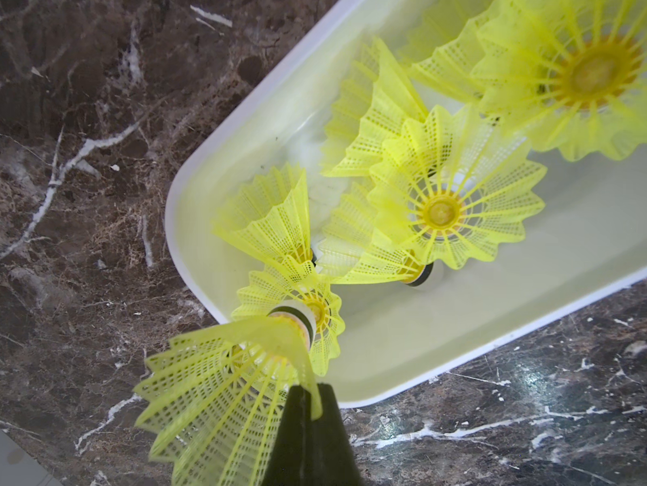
In the actual world, the spot at pixel (x=431, y=85) is how far from the spot at pixel (x=94, y=164)?
A) 23 cm B) 94 cm C) 47 cm
A

The spot at pixel (x=321, y=406) from the spot at pixel (x=617, y=263), distance?
A) 7 cm B) 3 cm C) 32 cm D) 15 cm
D

So how far away from us is the spot at pixel (x=617, y=263) in this picture?
A) 26 cm B) 13 cm
B

i need the depth for the spot at pixel (x=296, y=405)
A) 4 cm B) 8 cm C) 15 cm D) 2 cm
B

Depth reading at the spot at pixel (x=288, y=126)?
A) 17 cm B) 33 cm
A

